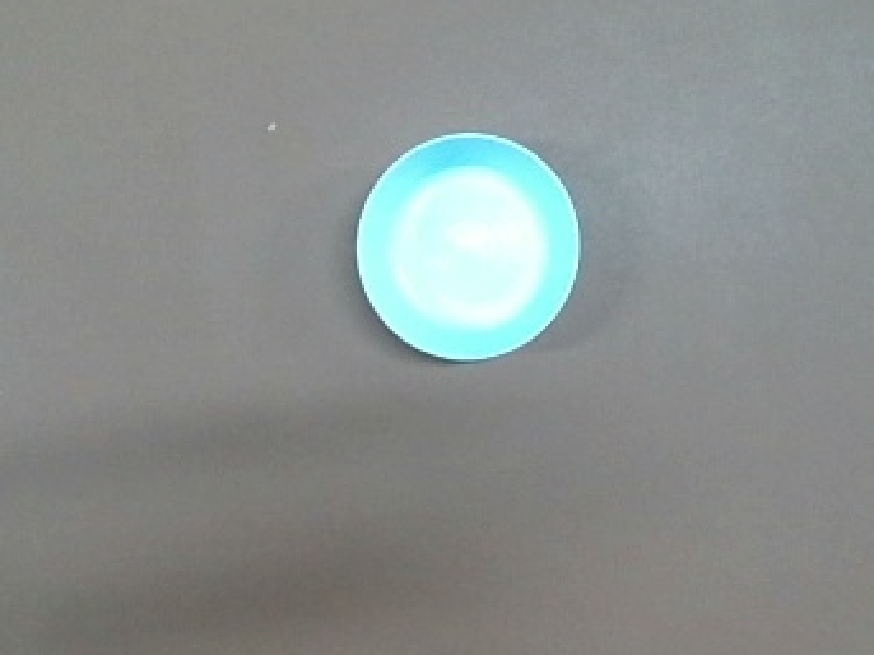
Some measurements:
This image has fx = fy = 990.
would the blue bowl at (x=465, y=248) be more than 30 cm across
No
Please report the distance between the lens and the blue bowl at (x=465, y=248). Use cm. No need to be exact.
Roughly 57 cm
